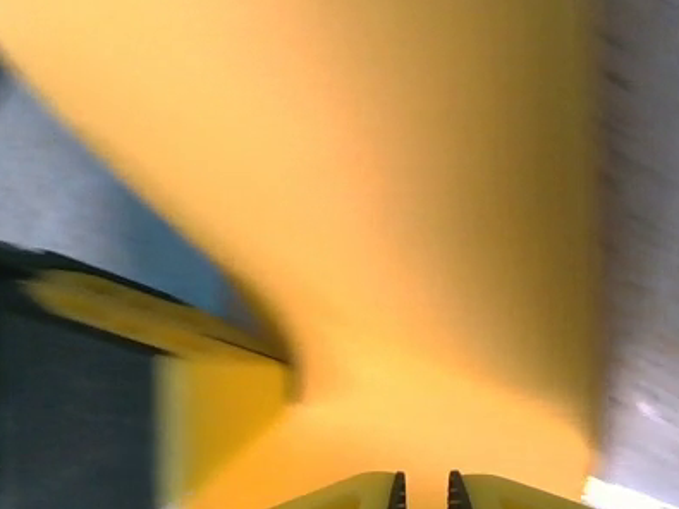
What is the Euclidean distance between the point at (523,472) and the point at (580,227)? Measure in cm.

5.1 centimetres

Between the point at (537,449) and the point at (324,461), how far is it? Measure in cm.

6.3 centimetres

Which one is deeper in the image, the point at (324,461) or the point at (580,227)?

The point at (324,461)

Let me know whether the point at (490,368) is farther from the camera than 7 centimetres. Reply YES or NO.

YES

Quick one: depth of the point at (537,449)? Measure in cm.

12.7 centimetres

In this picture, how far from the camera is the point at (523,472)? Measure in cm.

13.1 centimetres

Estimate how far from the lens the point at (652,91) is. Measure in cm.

10.3 centimetres

